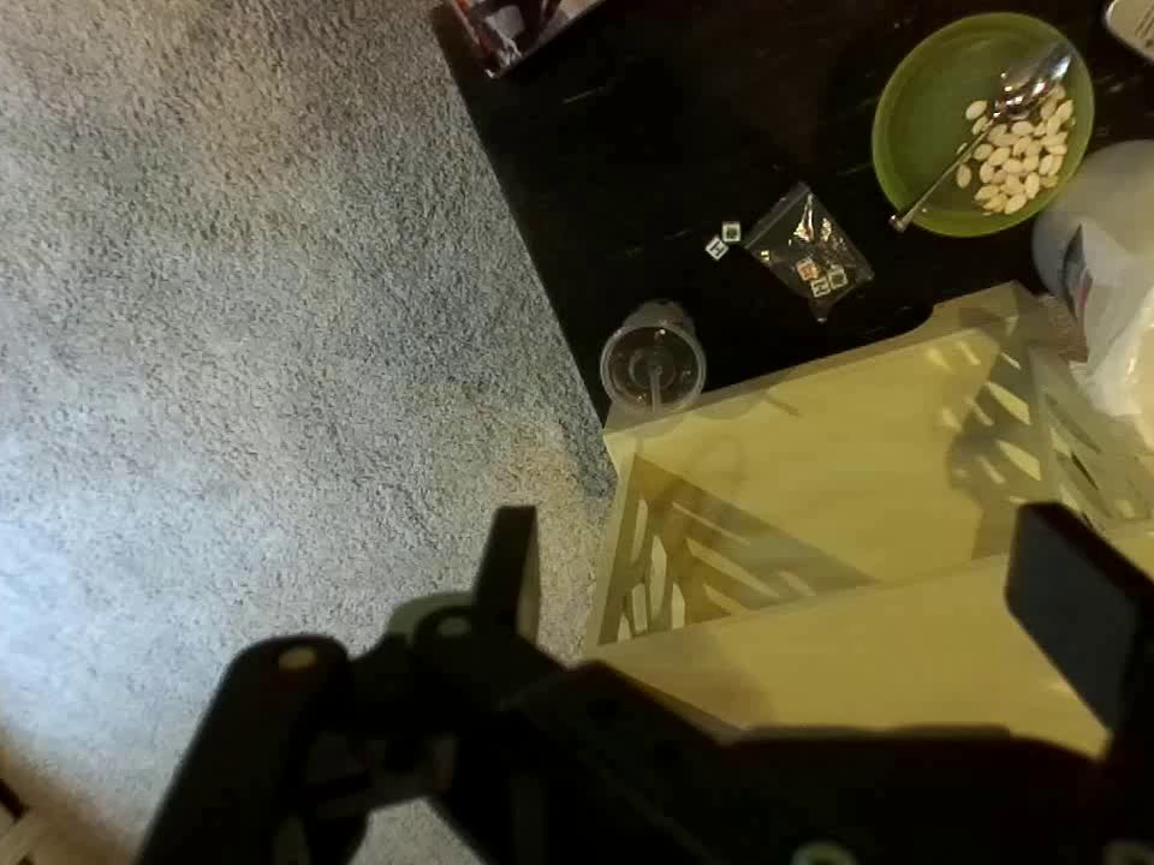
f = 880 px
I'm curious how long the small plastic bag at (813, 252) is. Estimated 11.4 centimeters.
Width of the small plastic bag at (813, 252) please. 7.2 centimeters or so.
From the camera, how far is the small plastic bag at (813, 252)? 85.3 centimeters from the camera.
